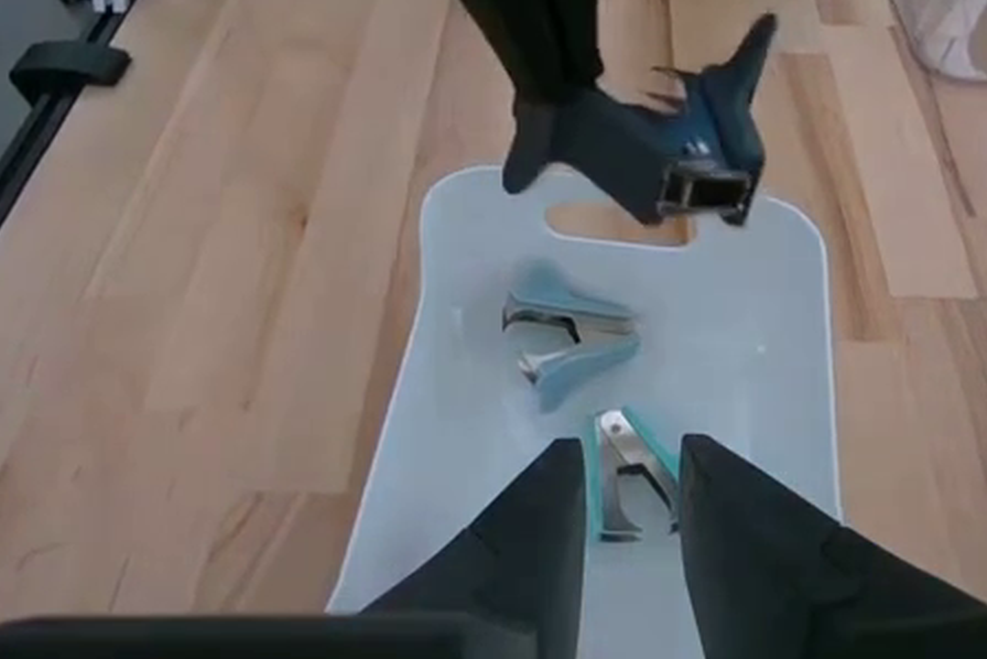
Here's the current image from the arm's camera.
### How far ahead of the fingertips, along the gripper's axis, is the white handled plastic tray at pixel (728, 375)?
0.178 meters

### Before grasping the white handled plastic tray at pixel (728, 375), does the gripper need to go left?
No

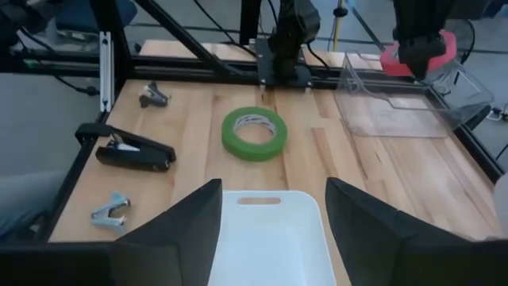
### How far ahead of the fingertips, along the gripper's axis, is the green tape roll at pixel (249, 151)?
0.315 meters

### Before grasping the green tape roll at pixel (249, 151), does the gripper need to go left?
Yes

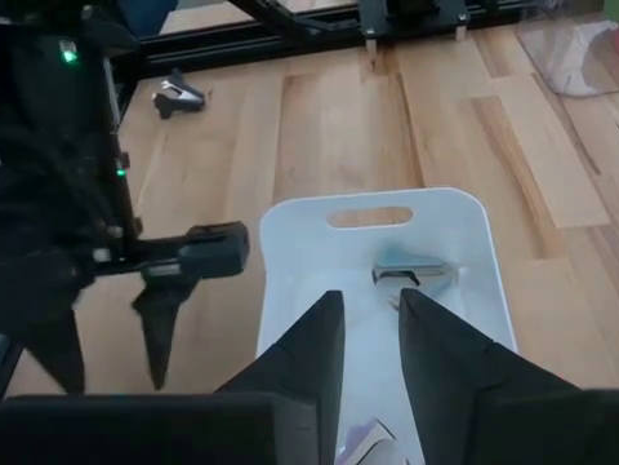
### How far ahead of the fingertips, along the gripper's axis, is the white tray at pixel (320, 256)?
0.181 meters

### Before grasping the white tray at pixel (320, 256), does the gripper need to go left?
Yes

